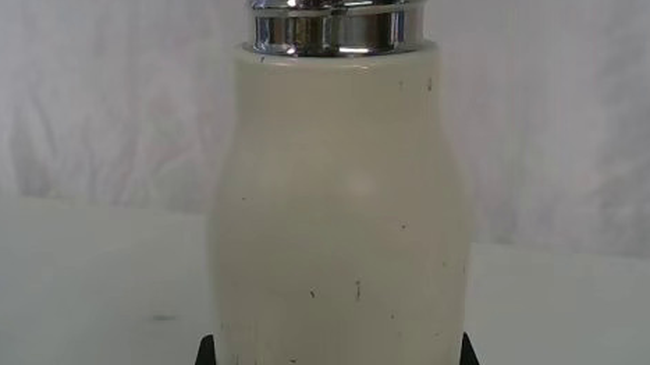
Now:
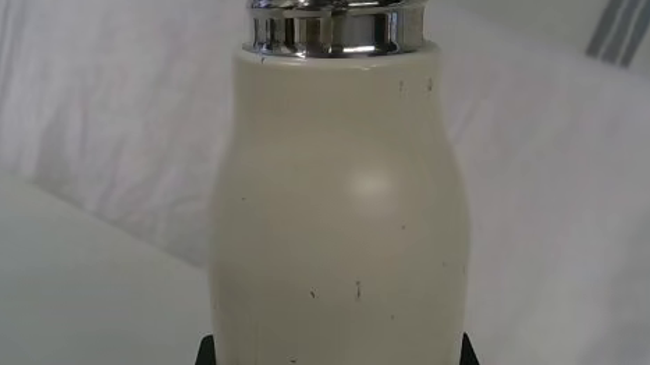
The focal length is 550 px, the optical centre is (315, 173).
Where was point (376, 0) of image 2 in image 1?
moved
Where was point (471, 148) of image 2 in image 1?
hidden
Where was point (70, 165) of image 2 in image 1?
[46, 166]
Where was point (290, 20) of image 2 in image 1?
moved
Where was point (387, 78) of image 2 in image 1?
moved
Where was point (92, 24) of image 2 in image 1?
[12, 18]
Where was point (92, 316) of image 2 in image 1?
[98, 282]
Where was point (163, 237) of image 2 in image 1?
[158, 202]
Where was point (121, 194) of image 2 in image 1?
[104, 175]
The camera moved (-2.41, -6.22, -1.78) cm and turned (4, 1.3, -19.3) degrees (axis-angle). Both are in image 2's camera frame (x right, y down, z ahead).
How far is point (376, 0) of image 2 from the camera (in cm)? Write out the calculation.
Same point in image 1: it moved, so can't triangulate
Depth ~ 10.8 cm
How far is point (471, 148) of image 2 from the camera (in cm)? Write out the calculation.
Same point in image 1: hidden, so can't triangulate
Depth ~ 50.7 cm
